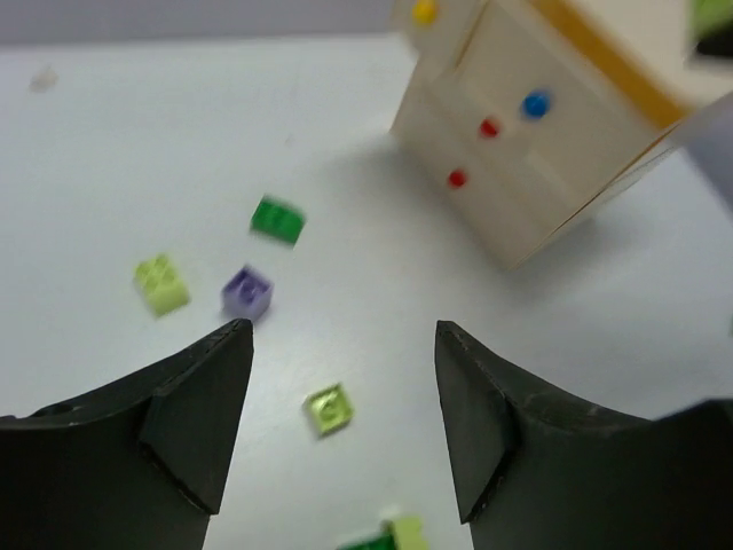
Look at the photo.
1. To reach the purple lego at [247, 292], which way would the blue knob need to slide across the image, right or left?
left
2. If the robot picked up the blue knob, which horizontal direction would it need to carry it to reach the pale yellow-green lego at [164, 291]?
left
3. Should the blue knob go down or up in the frame in order to reach the pale yellow-green lego at [164, 291]?
down
4. Looking at the frame, which way is the blue knob from the purple lego at [247, 292], up or down?
up
